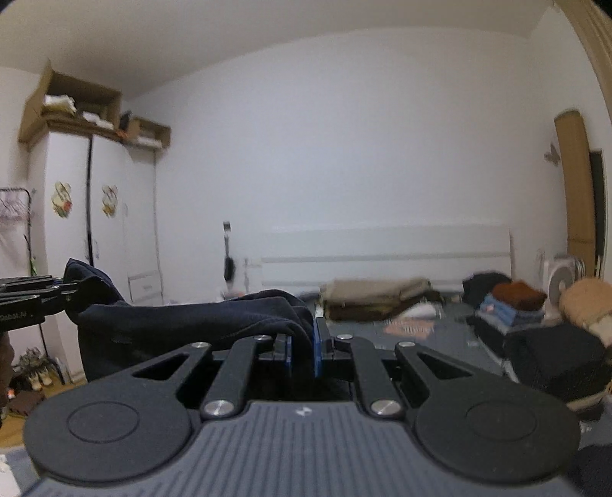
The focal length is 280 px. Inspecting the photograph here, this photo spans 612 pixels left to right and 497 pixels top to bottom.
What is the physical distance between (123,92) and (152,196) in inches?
50.53

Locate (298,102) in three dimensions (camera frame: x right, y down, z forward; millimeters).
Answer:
(-39, -1116, 1851)

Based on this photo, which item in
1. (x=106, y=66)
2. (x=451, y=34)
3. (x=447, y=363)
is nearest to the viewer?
(x=447, y=363)

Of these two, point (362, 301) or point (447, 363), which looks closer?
point (447, 363)

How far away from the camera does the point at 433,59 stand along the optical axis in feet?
4.888

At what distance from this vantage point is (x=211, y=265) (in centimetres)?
223.0

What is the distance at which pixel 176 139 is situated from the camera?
2.224m

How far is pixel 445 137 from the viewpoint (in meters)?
1.571

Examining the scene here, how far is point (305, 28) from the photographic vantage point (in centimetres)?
161.9

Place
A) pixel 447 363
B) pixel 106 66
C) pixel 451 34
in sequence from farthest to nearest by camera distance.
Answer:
pixel 106 66 > pixel 451 34 > pixel 447 363

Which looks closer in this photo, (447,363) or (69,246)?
(447,363)

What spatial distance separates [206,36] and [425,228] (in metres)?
2.184

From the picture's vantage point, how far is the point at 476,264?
1553mm

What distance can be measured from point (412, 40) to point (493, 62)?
63.1cm

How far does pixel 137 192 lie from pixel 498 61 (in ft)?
10.272

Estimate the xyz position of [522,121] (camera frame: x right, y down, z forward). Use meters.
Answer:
(1.524, -0.936, 1.357)

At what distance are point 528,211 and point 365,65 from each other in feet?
4.976

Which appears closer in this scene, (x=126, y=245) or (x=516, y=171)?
(x=516, y=171)

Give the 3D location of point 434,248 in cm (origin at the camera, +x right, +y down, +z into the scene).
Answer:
(82.1, -4.6, 163.9)

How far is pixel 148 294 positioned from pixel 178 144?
138.5 centimetres

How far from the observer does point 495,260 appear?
4.966 feet

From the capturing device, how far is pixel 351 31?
1.625 metres

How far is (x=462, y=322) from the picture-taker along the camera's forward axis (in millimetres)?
1273
